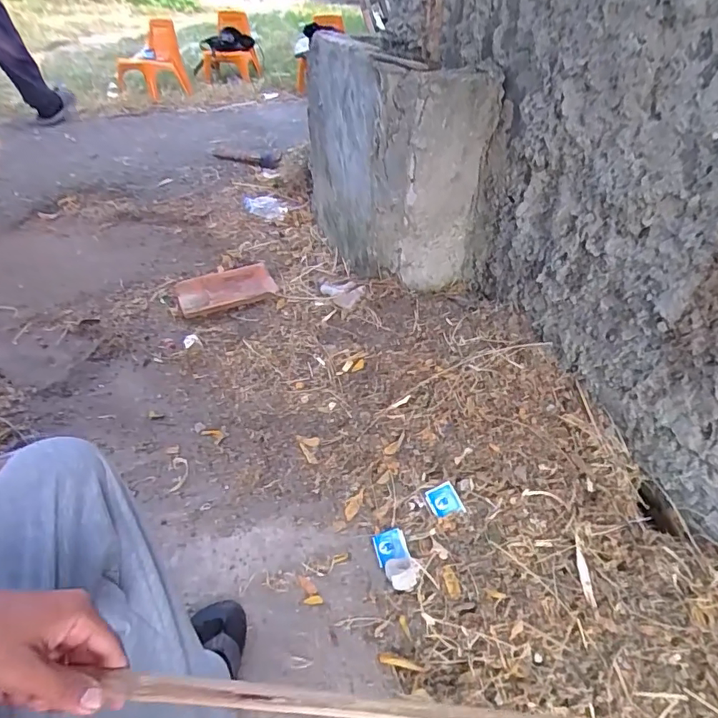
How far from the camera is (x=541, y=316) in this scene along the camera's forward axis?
3.979ft

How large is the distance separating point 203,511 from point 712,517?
3.128 ft

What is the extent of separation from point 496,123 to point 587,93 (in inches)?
11.13

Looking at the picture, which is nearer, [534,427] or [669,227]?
[669,227]

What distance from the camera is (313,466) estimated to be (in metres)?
1.067

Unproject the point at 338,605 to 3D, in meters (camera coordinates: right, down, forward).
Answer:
(-0.036, 0.421, 0.856)

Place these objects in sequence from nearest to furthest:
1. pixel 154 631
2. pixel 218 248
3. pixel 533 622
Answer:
pixel 154 631 → pixel 533 622 → pixel 218 248

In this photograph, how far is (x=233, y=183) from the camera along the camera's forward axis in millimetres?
2127

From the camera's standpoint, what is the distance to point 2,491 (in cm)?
48.1

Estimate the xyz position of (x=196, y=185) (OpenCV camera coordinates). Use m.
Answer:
(-0.692, -0.737, 2.127)

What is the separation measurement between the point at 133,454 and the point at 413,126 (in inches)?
38.52

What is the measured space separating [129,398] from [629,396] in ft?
3.746

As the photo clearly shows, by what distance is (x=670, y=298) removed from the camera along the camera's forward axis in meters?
0.898

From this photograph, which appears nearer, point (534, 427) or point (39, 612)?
point (39, 612)

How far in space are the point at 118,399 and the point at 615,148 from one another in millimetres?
1217

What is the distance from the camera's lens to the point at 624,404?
1046 mm

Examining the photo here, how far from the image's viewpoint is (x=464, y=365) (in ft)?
3.930

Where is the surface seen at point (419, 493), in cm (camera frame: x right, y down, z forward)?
(12.1, 26.8, 99.8)

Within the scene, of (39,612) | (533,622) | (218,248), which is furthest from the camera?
(218,248)

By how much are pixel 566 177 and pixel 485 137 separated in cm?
26.0

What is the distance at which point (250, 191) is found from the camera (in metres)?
2.099

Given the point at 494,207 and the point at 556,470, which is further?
the point at 494,207

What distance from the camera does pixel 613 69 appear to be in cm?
88.0
